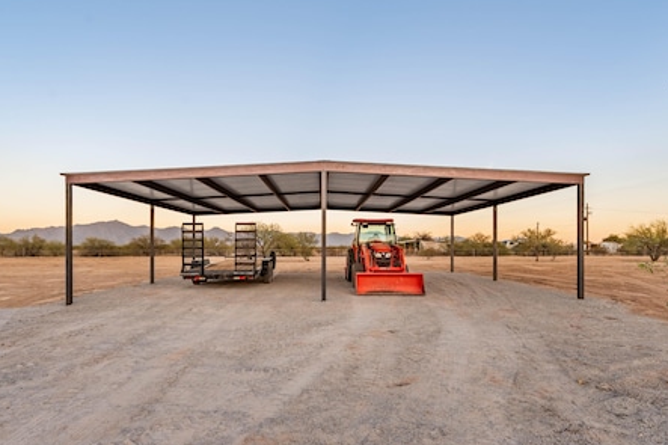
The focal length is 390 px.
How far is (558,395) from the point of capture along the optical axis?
413 cm

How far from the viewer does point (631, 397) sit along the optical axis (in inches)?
161

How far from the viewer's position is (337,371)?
4915 mm

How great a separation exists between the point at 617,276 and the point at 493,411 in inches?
710

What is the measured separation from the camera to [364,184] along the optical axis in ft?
44.8

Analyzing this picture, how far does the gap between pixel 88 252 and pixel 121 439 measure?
39257 mm

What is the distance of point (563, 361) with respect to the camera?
17.6 ft

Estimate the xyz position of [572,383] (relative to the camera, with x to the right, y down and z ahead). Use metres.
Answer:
(2.82, 1.93, 4.50)

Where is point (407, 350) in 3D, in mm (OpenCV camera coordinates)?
(1141, 2013, 5868)

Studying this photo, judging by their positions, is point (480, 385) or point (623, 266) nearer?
point (480, 385)

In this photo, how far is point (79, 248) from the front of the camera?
35.9 m

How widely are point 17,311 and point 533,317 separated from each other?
39.0 ft

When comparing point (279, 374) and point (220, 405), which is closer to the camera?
point (220, 405)

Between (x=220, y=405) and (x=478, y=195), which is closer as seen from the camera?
(x=220, y=405)

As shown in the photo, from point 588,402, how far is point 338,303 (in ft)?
21.4

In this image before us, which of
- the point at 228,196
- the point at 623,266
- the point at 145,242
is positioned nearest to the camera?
the point at 228,196

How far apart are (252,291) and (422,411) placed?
9387 millimetres

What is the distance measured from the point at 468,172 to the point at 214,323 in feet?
25.7

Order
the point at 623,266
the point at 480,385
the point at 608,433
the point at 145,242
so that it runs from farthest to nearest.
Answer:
the point at 145,242 → the point at 623,266 → the point at 480,385 → the point at 608,433

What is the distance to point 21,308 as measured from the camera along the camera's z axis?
30.3 feet

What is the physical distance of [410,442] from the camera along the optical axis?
121 inches

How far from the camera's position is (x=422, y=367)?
5.10 m

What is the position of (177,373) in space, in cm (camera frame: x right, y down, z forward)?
(-205, 198, 481)
